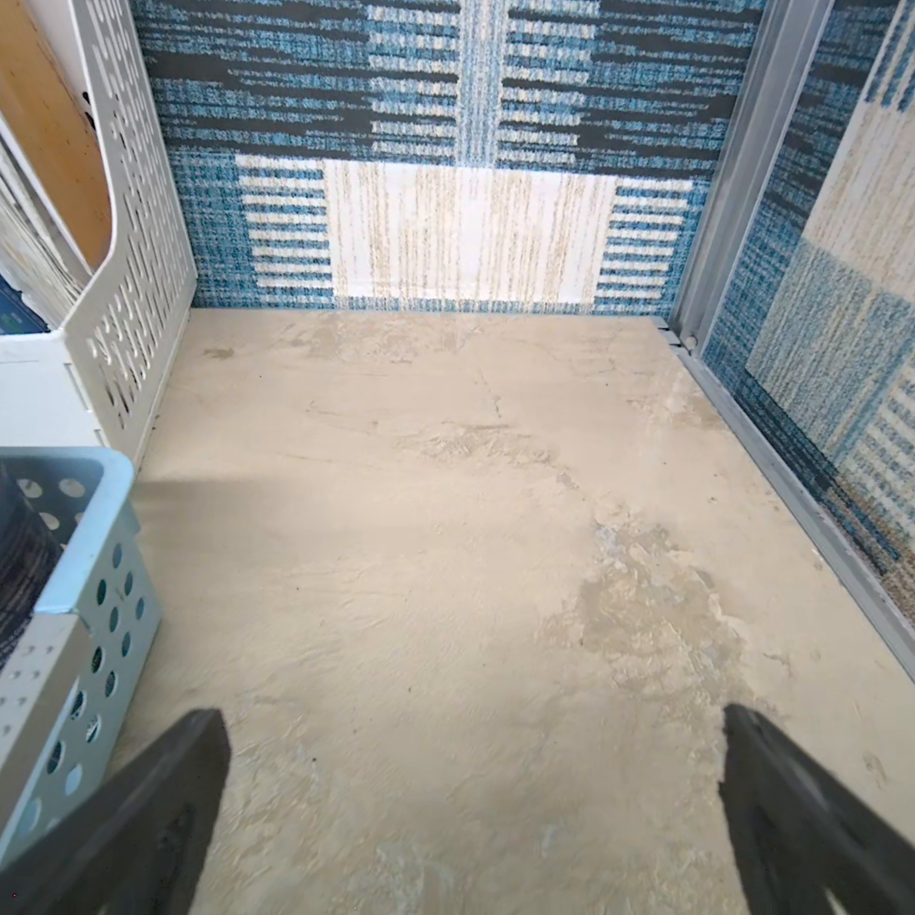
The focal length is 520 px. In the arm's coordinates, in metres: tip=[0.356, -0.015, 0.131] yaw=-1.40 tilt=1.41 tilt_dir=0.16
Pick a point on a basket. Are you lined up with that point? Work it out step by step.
Basket: pixel (67, 386)
Going straight down, the gripper lands: below the picture
Offset right in the picture ≈ -0.192 m
Offset up in the picture ≈ 0.164 m
Picture right, in the arm's axes = (cos(yaw), sin(yaw)) = (cos(-1.40), sin(-1.40)) = (0.170, -0.985)
Picture up, in the arm's axes = (-sin(yaw), cos(yaw)) = (0.985, 0.170)
Move = offset right × picture right + offset up × picture up = -0.192 × (0.170, -0.985) + 0.164 × (0.985, 0.170) = (0.129, 0.217) m
Goal = tip + move = (0.356, -0.015) + (0.129, 0.217) = (0.485, 0.202) m
Length of the move = √(0.129² + 0.217²) = 0.252 m
Lined up (within 0.02 m)? 0.252 ≥ 0.02, so no
